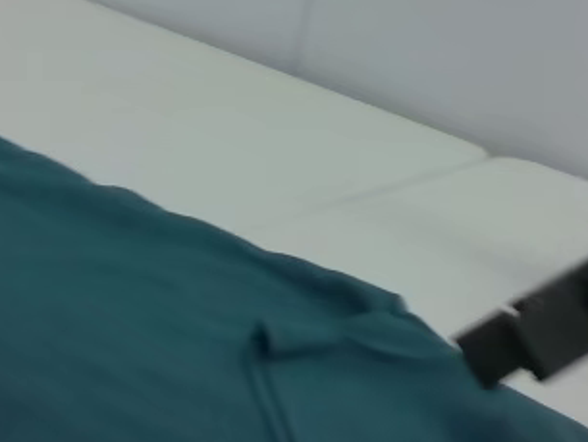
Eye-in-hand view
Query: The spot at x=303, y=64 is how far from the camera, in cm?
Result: 101.1
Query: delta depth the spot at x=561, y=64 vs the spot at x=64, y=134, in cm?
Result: 16.4
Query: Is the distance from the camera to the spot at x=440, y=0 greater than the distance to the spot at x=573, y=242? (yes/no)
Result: Yes
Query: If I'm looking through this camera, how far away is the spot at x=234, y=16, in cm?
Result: 103.8
